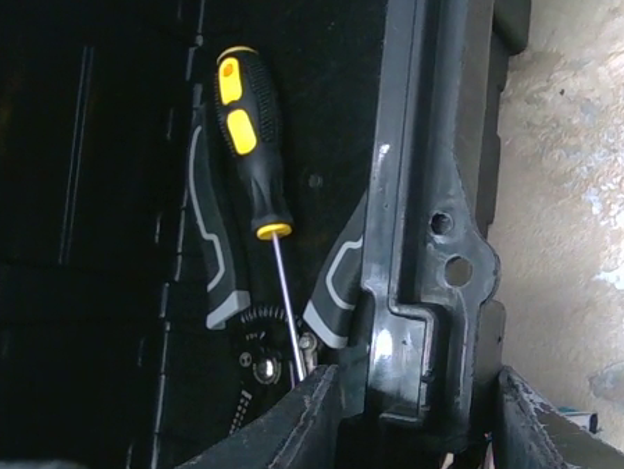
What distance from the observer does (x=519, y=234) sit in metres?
0.215

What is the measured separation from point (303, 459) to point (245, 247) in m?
0.169

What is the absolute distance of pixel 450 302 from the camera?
0.118m

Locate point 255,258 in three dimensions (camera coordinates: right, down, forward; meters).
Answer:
(-0.021, 0.010, 0.247)

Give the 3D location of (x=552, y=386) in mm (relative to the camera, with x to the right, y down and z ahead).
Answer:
(85, 54, 200)

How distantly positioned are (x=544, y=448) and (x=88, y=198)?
0.635 ft

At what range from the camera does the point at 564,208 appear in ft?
0.676

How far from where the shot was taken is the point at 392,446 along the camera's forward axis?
0.376 feet

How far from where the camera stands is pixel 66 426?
0.222 metres

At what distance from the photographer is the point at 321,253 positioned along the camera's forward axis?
23.5 cm

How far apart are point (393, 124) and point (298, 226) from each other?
120 millimetres

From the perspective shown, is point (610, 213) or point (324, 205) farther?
point (324, 205)

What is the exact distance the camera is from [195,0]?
279mm

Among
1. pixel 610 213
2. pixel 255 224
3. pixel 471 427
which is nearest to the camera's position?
pixel 471 427

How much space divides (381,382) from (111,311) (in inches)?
5.89

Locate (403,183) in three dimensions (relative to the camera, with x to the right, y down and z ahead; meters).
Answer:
(0.019, -0.010, 0.122)

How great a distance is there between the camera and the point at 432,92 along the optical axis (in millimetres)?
127

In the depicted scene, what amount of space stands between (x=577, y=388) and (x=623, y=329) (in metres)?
0.026

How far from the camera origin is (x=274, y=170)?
23.8 centimetres

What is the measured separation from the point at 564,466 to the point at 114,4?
23.4cm

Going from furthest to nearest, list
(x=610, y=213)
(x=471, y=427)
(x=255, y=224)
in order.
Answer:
(x=255, y=224), (x=610, y=213), (x=471, y=427)

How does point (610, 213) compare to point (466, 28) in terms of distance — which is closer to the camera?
point (466, 28)

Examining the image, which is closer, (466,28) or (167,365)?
(466,28)
